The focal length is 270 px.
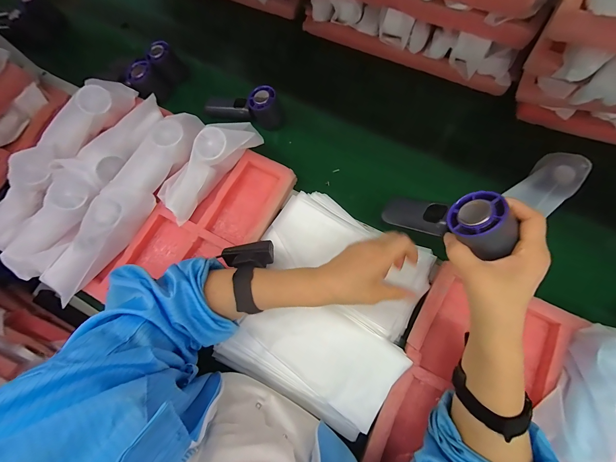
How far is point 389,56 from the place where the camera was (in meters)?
0.552

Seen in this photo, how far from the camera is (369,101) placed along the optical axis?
2.268ft

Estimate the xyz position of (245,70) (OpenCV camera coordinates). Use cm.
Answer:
(-19.8, -50.8, 85.6)

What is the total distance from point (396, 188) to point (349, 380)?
54.1 cm

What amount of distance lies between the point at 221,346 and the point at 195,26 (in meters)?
0.889

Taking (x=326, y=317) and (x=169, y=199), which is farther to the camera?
(x=169, y=199)

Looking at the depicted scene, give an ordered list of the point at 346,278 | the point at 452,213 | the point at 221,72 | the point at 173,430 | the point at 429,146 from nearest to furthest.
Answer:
1. the point at 173,430
2. the point at 452,213
3. the point at 346,278
4. the point at 429,146
5. the point at 221,72

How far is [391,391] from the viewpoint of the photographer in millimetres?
367

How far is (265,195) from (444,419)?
39.2 cm

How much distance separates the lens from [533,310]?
40.4 centimetres

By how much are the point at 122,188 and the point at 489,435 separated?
23.17 inches

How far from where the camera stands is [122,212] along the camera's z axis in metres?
0.415

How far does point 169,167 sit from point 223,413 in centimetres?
38.0

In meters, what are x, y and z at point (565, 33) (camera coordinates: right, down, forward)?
(0.346, -0.266, 0.363)

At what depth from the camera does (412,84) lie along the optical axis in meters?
0.657

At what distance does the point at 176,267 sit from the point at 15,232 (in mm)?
303

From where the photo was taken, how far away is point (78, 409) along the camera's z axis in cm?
18.1

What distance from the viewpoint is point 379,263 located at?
1.053 ft

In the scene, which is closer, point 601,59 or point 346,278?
point 346,278

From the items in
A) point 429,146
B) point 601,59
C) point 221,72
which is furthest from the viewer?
point 221,72

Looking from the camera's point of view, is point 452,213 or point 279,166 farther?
point 279,166

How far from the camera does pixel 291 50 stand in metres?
0.745

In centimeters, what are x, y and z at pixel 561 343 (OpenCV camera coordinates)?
(34.6, 15.4, 36.8)
